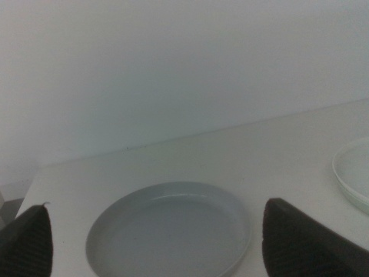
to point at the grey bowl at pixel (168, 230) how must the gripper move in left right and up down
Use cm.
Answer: Right 2.4 centimeters / down 18.1 centimeters
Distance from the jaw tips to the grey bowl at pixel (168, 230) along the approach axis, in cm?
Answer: 25.2 centimeters
